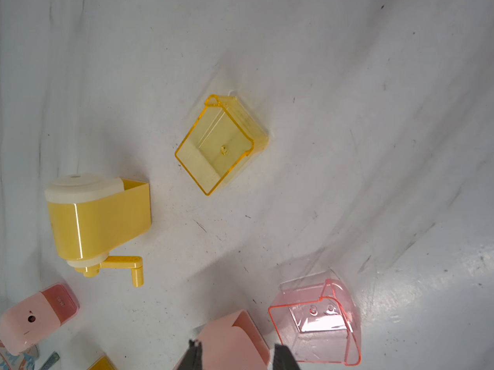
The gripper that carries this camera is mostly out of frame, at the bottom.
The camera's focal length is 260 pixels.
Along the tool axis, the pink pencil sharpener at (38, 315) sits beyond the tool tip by 0.193 meters.
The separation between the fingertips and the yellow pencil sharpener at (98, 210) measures 0.185 meters.
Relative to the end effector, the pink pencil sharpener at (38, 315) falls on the left.
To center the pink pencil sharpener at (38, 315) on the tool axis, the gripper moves 0.272 meters to the left and 0.187 meters down.
